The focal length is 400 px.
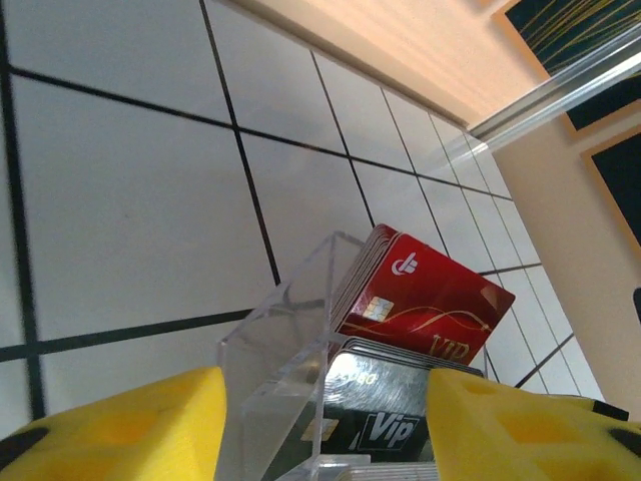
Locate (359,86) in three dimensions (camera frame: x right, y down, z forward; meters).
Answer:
(0.036, -0.137, 0.348)

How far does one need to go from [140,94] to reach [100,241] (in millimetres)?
76

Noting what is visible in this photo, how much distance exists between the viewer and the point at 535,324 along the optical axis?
431mm

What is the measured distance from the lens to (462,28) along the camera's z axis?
15.96 inches

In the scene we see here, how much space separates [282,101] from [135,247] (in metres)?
0.15

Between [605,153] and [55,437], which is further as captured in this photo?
[605,153]

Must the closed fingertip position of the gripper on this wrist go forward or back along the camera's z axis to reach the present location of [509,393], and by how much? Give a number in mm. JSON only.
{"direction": "back", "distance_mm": 17}

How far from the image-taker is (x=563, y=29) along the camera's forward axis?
18.24 inches

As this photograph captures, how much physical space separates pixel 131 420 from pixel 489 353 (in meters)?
0.31

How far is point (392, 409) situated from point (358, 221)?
14.2cm

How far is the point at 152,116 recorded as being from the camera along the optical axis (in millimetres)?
177

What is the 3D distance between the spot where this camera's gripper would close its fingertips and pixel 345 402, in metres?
0.04

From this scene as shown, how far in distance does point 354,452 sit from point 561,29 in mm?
536

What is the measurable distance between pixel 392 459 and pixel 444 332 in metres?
0.05

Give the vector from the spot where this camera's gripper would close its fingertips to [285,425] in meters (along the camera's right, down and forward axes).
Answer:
(-0.012, 0.023, 0.029)

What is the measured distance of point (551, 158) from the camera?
59.6 centimetres

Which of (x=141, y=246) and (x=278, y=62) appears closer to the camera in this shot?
(x=141, y=246)

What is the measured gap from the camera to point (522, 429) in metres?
0.07

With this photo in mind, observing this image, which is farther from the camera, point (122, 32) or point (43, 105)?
point (122, 32)

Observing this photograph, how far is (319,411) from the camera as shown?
0.367 feet

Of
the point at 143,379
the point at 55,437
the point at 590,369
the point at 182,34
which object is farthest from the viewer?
the point at 590,369

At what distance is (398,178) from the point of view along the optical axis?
33.1 cm

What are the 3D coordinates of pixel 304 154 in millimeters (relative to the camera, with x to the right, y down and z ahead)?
(-9, -55, 249)

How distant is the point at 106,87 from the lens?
6.51 inches

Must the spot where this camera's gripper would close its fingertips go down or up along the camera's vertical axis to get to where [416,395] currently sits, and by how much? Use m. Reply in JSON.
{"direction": "down", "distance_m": 0.021}

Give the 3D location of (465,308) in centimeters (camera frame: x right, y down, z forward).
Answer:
(5.9, 2.6, 15.9)

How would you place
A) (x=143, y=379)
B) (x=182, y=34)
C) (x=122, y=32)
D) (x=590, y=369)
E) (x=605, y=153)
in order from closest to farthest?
(x=143, y=379)
(x=122, y=32)
(x=182, y=34)
(x=590, y=369)
(x=605, y=153)
